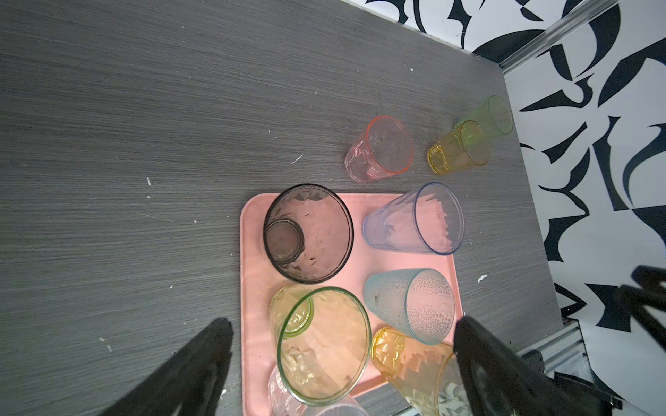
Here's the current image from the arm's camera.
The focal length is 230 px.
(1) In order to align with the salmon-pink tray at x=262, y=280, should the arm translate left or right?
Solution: From what I can see, left.
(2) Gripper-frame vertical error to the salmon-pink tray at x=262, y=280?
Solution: Go 0.141 meters down.
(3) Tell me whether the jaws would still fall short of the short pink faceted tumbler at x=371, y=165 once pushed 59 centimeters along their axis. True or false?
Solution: false
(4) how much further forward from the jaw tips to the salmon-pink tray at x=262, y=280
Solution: Around 0.169 meters forward.
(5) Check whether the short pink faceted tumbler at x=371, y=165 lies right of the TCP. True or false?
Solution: true
